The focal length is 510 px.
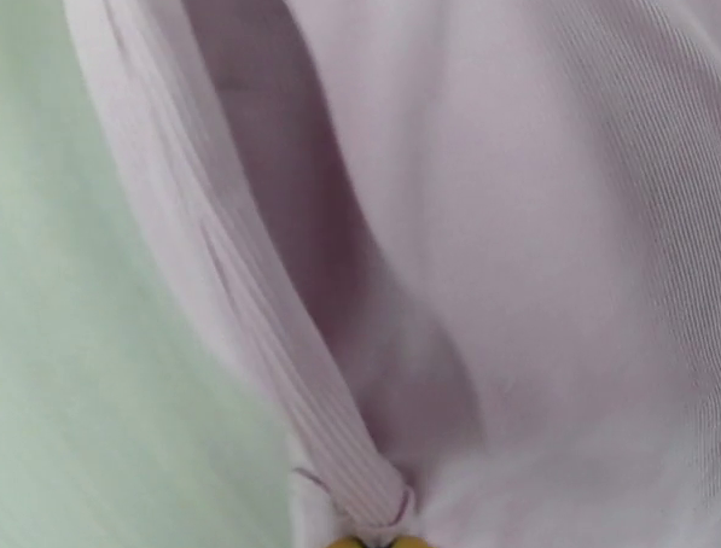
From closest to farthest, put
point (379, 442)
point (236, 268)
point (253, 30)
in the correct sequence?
point (236, 268) < point (253, 30) < point (379, 442)

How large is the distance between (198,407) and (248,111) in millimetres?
74

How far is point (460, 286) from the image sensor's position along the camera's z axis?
0.115 m

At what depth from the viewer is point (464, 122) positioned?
0.108m

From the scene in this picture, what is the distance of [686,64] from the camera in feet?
0.341

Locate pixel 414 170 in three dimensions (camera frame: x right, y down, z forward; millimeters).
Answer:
(12, -23, 110)

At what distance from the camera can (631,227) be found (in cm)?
11.5

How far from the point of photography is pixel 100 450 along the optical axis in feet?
0.414

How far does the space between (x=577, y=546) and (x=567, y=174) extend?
0.384 ft

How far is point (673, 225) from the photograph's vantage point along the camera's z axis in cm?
11.5

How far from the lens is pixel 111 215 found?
4.35 inches

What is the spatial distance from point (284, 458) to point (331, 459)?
0.050m

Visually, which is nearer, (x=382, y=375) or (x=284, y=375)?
(x=284, y=375)

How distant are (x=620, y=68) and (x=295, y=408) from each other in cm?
10.7

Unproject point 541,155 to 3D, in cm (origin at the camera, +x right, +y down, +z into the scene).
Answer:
(4.1, -2.8, 11.0)

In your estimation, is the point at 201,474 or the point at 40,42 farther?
the point at 201,474

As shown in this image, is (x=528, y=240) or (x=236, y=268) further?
(x=528, y=240)

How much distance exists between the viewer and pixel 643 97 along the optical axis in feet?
0.349

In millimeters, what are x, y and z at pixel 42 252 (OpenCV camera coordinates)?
(-82, -7, 112)

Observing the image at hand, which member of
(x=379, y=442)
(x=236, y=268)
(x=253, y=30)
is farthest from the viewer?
(x=379, y=442)

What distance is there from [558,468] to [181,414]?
0.105 m

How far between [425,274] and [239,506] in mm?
84

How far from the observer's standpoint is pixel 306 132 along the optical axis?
107mm
